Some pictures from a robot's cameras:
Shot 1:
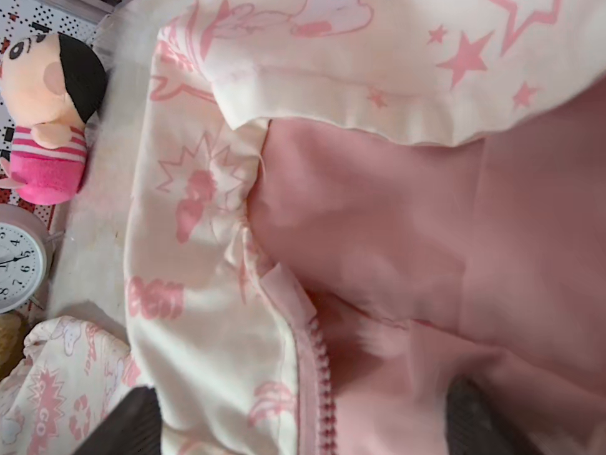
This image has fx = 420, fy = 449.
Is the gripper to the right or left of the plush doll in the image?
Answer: right
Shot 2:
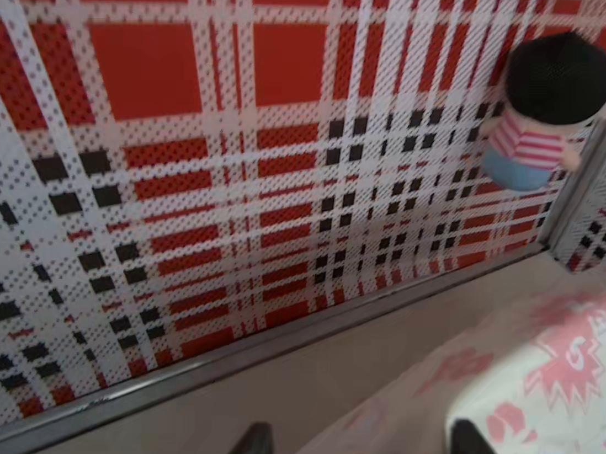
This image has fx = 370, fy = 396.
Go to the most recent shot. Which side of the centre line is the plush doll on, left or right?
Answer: right
